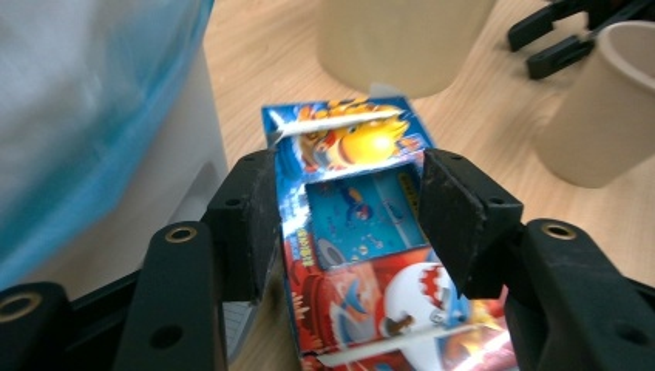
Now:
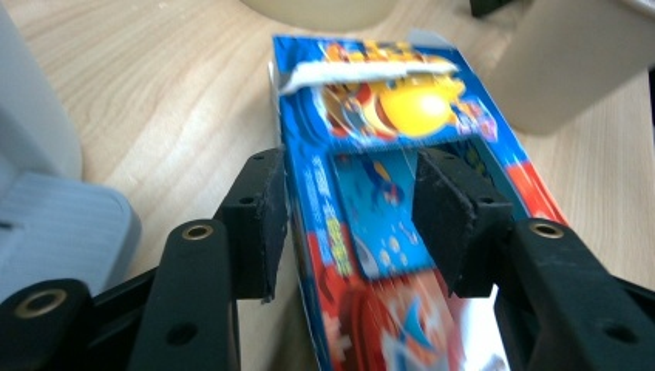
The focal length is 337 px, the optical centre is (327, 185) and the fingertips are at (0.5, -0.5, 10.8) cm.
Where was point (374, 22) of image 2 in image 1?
[442, 88]
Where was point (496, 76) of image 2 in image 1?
[549, 132]
